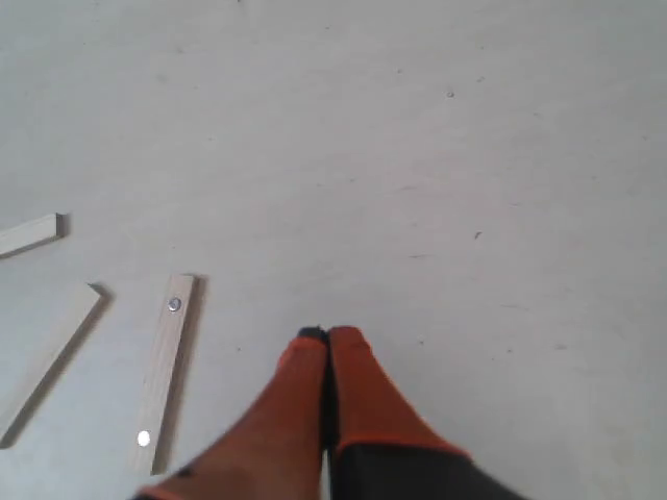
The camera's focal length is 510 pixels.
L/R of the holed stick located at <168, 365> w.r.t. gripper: left
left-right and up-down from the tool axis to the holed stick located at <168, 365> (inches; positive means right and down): -4, 4
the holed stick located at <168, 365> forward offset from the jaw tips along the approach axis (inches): 6
